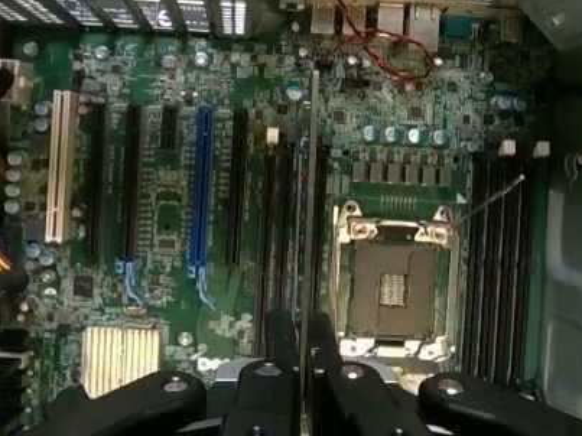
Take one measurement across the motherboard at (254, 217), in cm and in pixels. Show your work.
True size ≈ 27.6 cm
Edges: (3, 227), (472, 210)
Apparent size = sqrt((472 - 3)^2 + (227 - 210)^2) = 469 px
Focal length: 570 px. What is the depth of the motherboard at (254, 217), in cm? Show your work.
Distance from the camera = focal length * true size / apparent size = 570 * 27.6 / 469 = 33.5 cm
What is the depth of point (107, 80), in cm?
33.5
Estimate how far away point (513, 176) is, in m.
0.338
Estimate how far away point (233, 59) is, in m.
0.338
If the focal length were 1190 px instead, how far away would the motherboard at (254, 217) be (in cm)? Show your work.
Distance from the camera = focal length * true size / apparent size = 1190 * 27.6 / 469 = 70.0 cm
